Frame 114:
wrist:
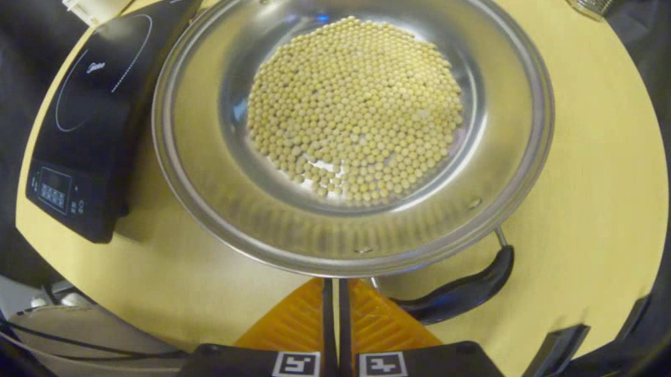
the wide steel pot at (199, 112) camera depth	195 mm
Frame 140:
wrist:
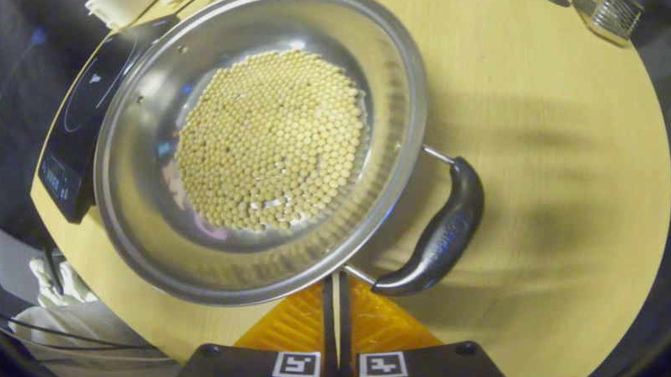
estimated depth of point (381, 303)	117 mm
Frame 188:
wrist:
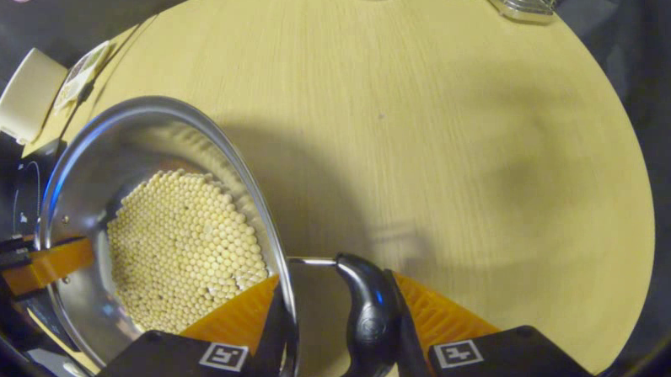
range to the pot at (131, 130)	161 mm
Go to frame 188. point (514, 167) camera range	168 mm
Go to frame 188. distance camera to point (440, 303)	106 mm
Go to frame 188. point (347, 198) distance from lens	185 mm
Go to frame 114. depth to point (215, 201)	162 mm
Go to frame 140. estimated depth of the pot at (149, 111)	226 mm
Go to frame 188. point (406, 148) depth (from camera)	187 mm
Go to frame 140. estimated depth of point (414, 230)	184 mm
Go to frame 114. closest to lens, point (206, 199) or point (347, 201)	Point (206, 199)
